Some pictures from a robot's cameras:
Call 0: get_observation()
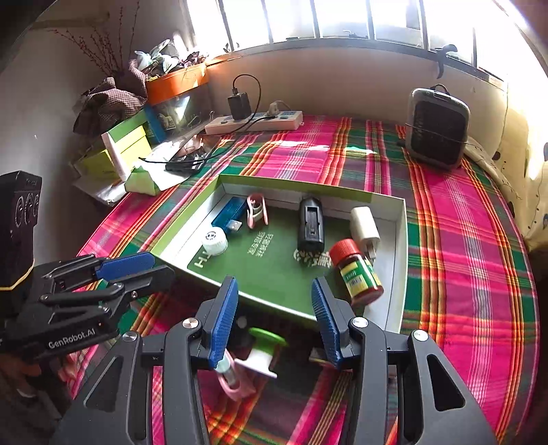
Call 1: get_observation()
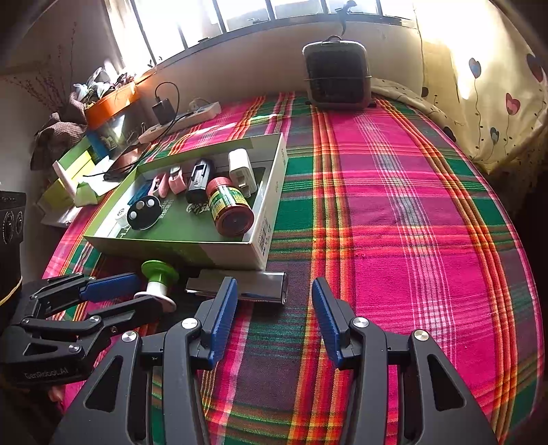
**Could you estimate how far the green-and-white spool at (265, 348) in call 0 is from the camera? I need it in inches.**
5.3

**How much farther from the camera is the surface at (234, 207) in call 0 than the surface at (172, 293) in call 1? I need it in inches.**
4.0

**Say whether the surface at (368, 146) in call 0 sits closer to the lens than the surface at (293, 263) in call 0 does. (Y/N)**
N.

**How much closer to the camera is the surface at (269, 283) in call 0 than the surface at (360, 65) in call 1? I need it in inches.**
1.8

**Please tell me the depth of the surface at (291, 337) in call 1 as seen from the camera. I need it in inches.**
4.6

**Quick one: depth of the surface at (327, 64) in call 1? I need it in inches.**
10.4

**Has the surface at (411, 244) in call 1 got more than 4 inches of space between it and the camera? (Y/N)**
Y.

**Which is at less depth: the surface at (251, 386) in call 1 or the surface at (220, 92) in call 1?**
surface at (251, 386) in call 1

